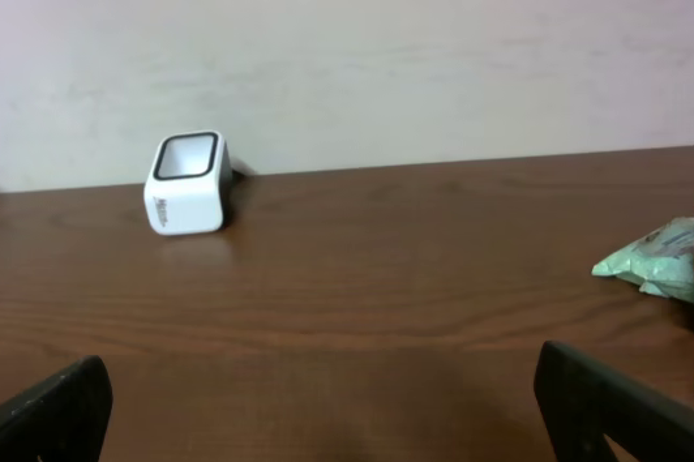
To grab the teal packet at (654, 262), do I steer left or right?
right

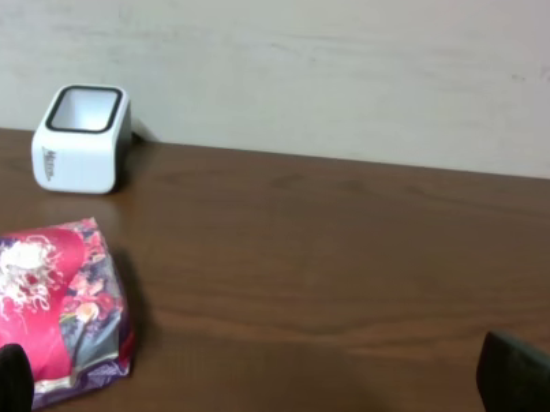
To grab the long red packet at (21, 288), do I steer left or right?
left

